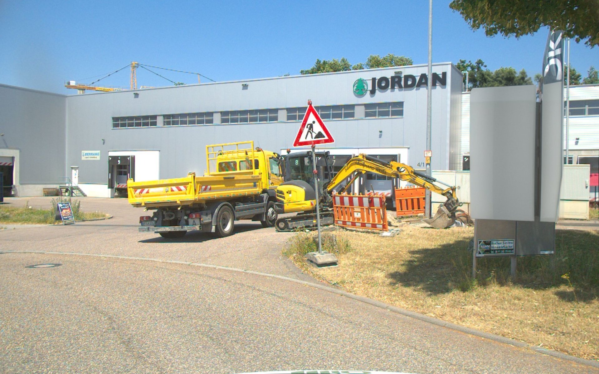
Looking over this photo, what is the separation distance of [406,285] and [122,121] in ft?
180

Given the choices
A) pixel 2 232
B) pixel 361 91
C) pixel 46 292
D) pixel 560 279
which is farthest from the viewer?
pixel 361 91

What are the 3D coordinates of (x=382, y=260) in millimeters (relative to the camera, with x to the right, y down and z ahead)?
(1482, 1373, 9498)

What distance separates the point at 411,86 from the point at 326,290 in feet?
116

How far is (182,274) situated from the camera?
9.72m

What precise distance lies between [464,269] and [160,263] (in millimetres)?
7004

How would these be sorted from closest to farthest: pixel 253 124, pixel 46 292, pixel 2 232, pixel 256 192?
pixel 46 292 → pixel 256 192 → pixel 2 232 → pixel 253 124

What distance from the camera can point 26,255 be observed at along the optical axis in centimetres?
1424

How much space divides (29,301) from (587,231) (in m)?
11.5

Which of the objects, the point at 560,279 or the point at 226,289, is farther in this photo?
the point at 226,289

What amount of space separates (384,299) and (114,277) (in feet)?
16.9

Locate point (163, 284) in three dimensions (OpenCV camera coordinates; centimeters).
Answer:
(-233, 159, 835)

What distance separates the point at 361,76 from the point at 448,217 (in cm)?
3075

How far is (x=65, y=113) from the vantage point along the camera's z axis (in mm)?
59344

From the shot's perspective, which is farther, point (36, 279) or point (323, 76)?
point (323, 76)

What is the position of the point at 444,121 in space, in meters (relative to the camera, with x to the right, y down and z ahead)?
(11.05, -4.70, 39.66)

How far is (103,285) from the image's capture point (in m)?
8.28

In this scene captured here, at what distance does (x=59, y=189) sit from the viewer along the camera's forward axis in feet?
193

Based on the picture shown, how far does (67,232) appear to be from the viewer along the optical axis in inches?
815

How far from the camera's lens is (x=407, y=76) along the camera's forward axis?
4111cm

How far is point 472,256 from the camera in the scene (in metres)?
7.78

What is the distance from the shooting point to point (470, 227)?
13.6m
